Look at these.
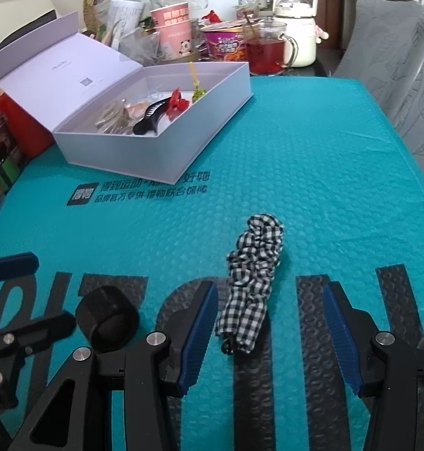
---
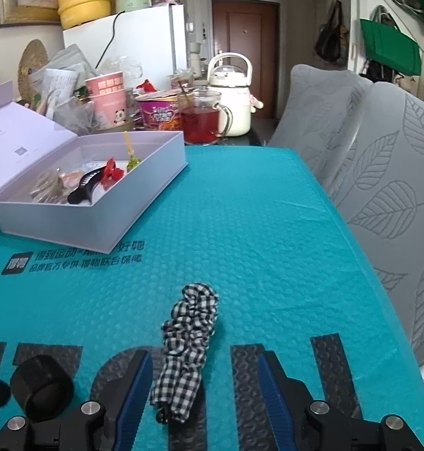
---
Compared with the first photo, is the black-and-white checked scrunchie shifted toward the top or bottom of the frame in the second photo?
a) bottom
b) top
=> a)
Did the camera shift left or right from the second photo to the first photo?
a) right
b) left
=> b)
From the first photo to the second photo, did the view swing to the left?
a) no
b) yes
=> a)
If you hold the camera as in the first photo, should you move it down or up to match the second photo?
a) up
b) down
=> a)
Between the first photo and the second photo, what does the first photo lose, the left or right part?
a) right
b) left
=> a)
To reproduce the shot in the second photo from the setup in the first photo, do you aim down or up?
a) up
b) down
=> a)
